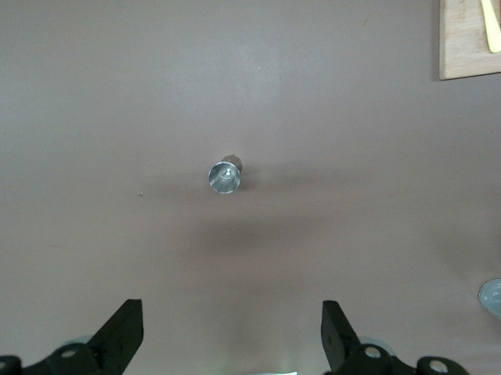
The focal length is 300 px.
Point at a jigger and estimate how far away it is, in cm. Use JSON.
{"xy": [225, 176], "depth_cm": 46.5}
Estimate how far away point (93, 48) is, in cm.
51.6
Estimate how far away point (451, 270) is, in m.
0.62
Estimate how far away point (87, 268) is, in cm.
61.0
